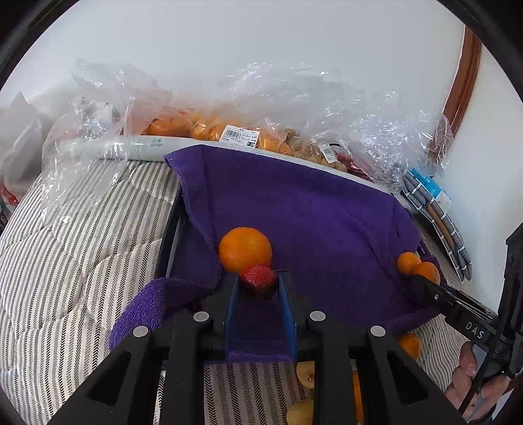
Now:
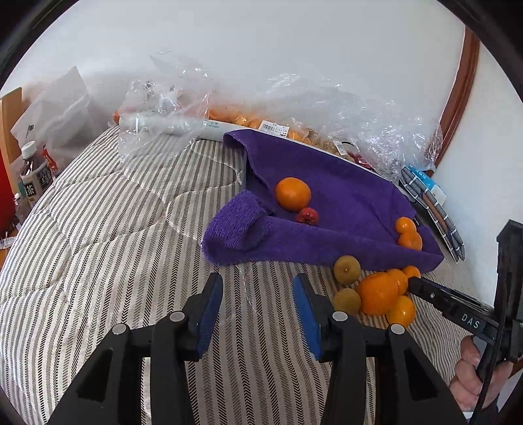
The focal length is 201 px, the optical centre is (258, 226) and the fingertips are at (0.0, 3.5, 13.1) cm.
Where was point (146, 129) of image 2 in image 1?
[76, 162]
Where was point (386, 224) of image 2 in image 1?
[384, 263]
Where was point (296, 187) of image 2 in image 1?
[247, 244]
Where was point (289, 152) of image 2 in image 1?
[254, 171]
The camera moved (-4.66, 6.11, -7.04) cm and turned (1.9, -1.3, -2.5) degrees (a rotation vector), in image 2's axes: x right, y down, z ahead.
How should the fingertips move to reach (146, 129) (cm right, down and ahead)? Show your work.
In image 1: (76, 162)
Lens distortion: too large to triangulate
Estimated depth ~ 20.1 cm
Right of the camera ~ -13.9 cm
Down from the camera ~ -12.1 cm
From the fingertips = (right, down, depth) - fingertips = (-13.9, -12.1, 20.1) - (0.0, 3.5, 13.1) = (-13.9, -15.6, 7.0) cm
Would closing now pinch that exact spot? no
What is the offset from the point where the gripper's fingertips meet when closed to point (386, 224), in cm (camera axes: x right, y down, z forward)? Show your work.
In image 1: (384, 263)
Lens distortion: too large to triangulate
Estimated depth ~ 27.1 cm
Right of the camera ~ 20.2 cm
Down from the camera ~ -0.3 cm
From the fingertips = (right, down, depth) - fingertips = (20.2, -0.3, 27.1) - (0.0, 3.5, 13.1) = (20.2, -3.8, 14.0) cm
Would closing now pinch that exact spot? no
